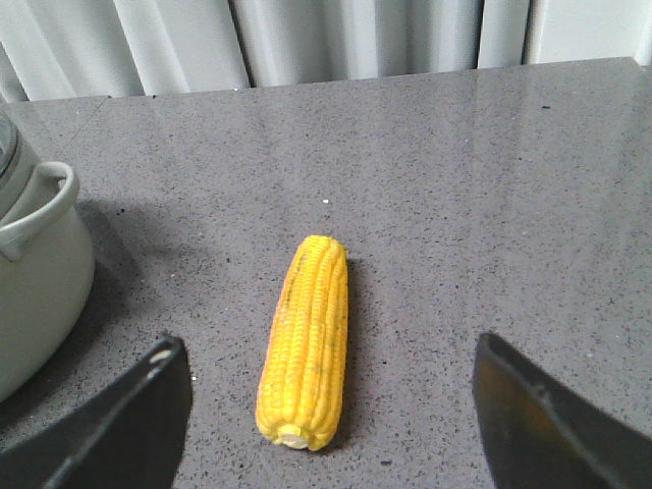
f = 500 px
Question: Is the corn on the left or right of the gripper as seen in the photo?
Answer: Left

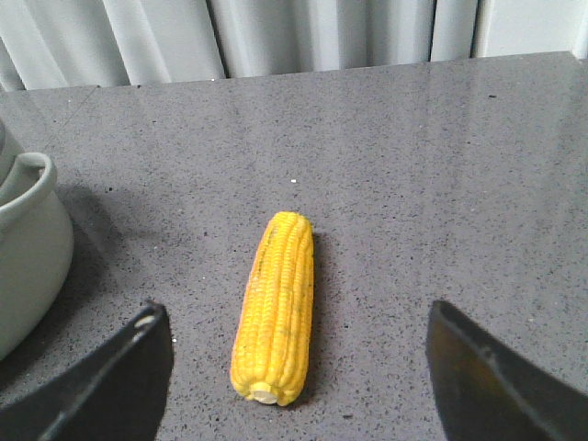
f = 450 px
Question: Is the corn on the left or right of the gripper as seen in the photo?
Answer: Left

